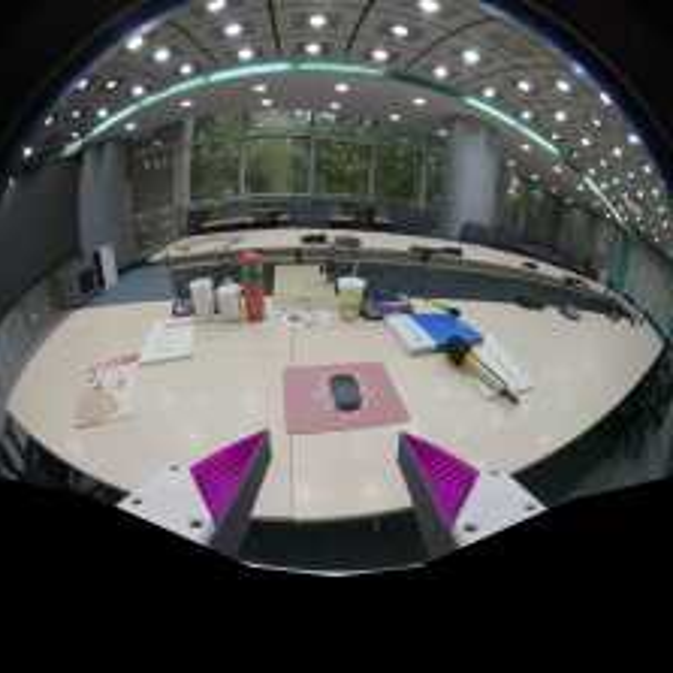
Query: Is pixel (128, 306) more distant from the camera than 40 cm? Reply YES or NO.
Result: YES
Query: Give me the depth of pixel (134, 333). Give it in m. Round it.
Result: 0.74 m
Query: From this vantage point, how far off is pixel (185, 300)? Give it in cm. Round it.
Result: 91 cm
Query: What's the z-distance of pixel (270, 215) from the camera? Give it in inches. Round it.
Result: 109 in
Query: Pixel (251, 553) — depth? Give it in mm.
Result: 780 mm
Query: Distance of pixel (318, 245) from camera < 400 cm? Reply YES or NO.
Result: YES
